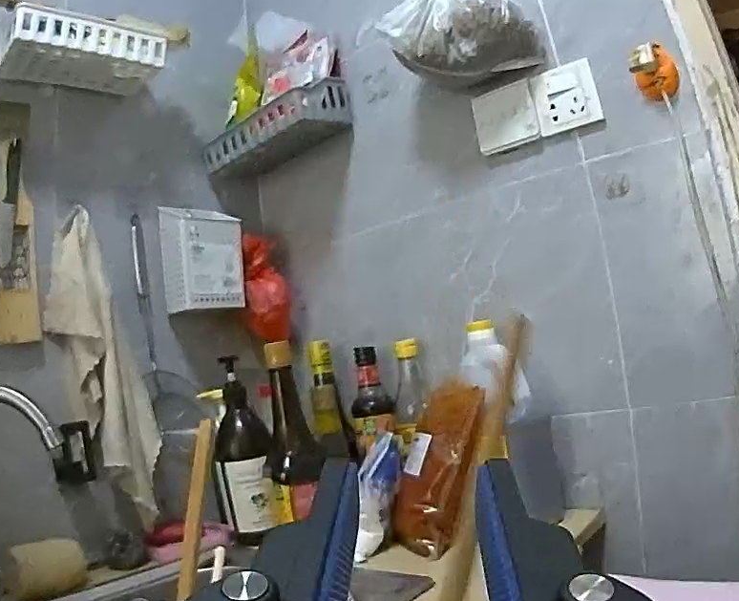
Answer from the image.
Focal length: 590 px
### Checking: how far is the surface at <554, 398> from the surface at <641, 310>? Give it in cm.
15.5

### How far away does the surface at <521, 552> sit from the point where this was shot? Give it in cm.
8.5

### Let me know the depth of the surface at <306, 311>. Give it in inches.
38.1

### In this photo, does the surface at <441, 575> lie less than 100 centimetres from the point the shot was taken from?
yes

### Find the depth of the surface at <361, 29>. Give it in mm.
884

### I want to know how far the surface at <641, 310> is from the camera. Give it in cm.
62.0

